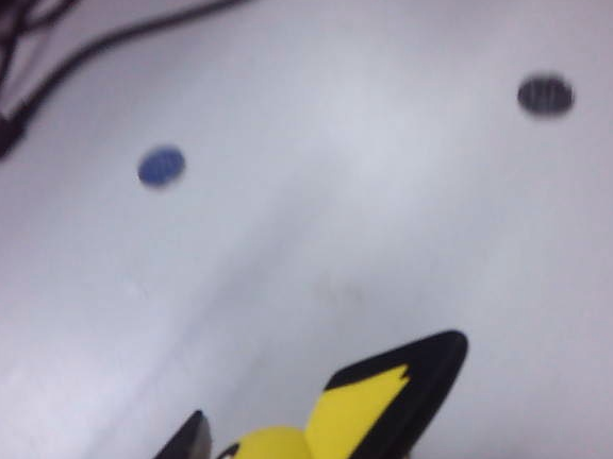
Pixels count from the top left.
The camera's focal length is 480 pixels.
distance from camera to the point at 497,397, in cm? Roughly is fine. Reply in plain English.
From the lens, the point at 497,397 is about 13 cm away.

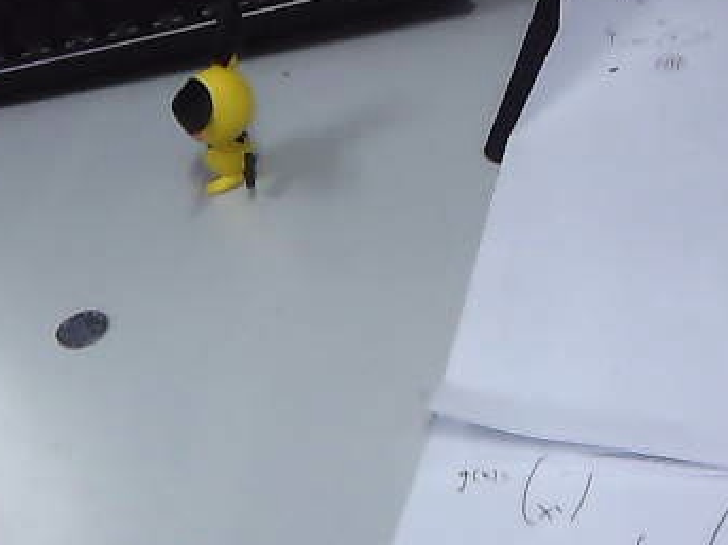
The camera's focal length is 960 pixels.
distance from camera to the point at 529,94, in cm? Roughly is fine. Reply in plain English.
From the lens, the point at 529,94 is about 41 cm away.

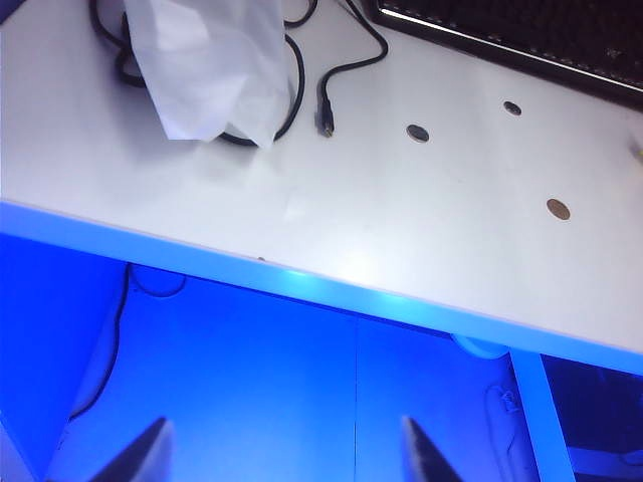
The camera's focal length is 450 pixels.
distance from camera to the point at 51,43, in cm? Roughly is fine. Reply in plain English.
From the lens, the point at 51,43 is about 27 cm away.

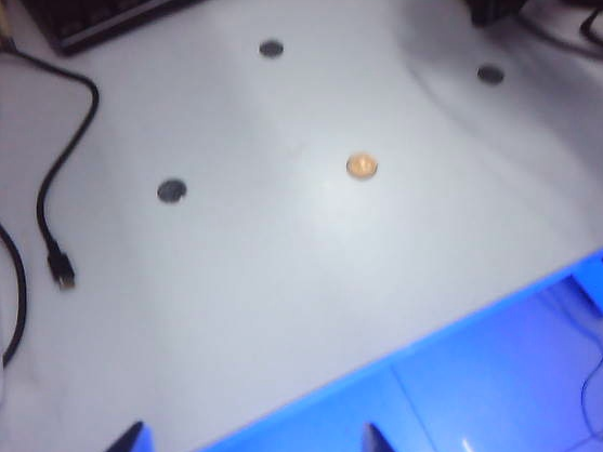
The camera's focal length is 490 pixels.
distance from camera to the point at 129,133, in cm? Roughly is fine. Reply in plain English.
From the lens, the point at 129,133 is about 34 cm away.

